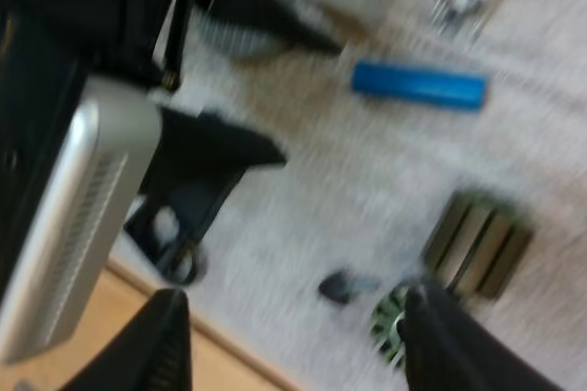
- the blue cylinder at <458, 91> longest dimension: 6.5 centimeters
- the blue cylinder at <458, 91> - width: 1.7 centimeters
